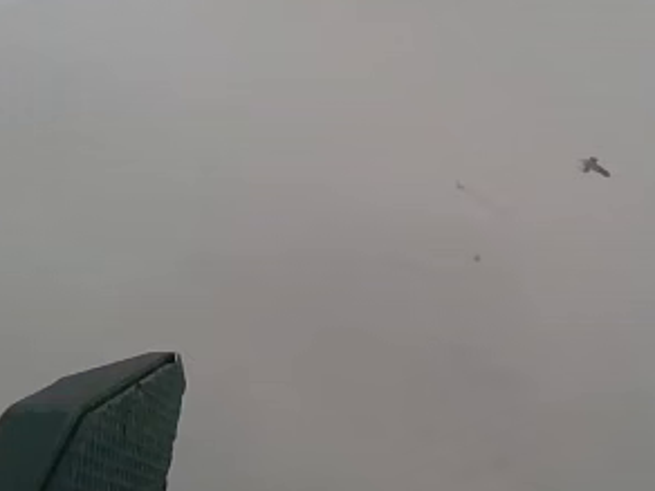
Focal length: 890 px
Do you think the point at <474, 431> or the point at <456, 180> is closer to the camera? the point at <474, 431>
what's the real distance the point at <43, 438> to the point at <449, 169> 6.0 in
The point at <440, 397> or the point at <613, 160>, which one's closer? the point at <440, 397>
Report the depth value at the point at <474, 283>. 7.2 in
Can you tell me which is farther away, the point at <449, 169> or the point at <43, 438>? the point at <449, 169>
